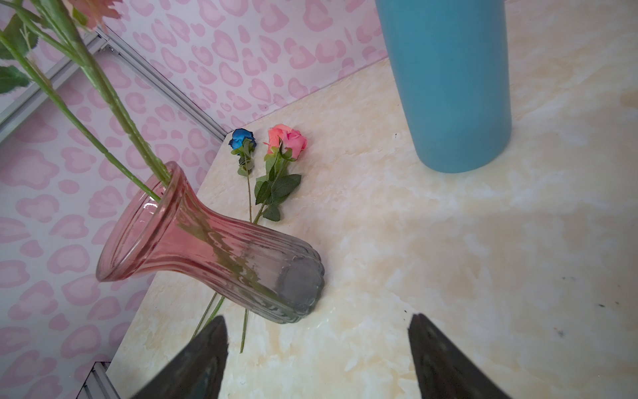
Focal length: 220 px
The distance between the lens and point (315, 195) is 397 mm.
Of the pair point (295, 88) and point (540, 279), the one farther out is point (295, 88).
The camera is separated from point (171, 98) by 748 mm.
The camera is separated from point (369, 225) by 304 mm.
